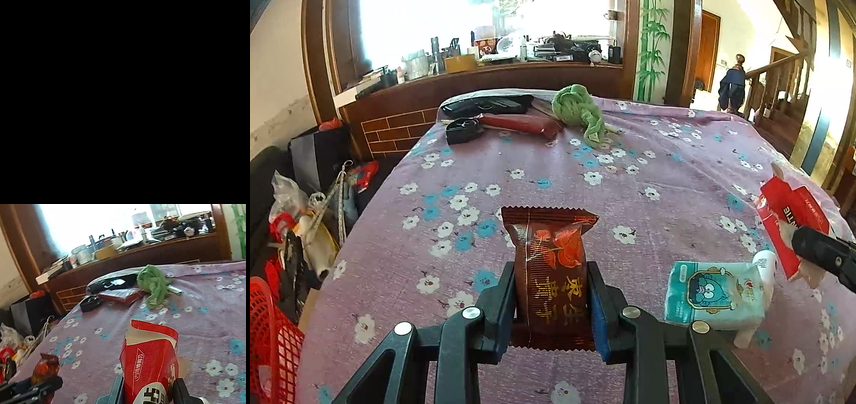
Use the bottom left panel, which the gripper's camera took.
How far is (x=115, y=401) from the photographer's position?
3.13 inches

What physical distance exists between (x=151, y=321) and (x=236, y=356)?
18.9 cm

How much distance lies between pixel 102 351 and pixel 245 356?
0.24 metres

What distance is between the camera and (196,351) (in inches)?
9.25

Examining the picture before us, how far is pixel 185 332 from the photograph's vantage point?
281 mm

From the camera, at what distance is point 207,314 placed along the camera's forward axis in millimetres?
303

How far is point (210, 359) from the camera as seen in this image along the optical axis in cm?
21.0

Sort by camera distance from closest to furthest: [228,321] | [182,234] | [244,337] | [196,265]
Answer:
1. [244,337]
2. [228,321]
3. [196,265]
4. [182,234]

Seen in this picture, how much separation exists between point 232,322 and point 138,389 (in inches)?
9.57

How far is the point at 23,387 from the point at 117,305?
33.5 centimetres

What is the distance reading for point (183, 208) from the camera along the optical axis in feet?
2.60

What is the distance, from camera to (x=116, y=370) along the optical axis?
0.864 feet

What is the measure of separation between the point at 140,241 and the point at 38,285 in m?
1.08

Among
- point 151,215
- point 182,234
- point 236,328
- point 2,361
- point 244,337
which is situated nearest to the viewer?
point 244,337

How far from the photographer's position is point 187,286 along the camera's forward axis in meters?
0.44

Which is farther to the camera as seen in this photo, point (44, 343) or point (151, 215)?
point (151, 215)

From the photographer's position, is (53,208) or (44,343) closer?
(44,343)

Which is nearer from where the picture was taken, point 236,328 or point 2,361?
point 236,328

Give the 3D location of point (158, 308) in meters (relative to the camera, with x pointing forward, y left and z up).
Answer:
(0.392, -0.079, -0.009)

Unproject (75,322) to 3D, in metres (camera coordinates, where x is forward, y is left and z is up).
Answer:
(0.499, 0.136, -0.049)

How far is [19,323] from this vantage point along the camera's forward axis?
3.767 feet

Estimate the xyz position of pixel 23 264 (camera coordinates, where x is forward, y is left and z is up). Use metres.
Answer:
(1.367, 0.884, 0.382)

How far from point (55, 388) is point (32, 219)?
56.34 inches
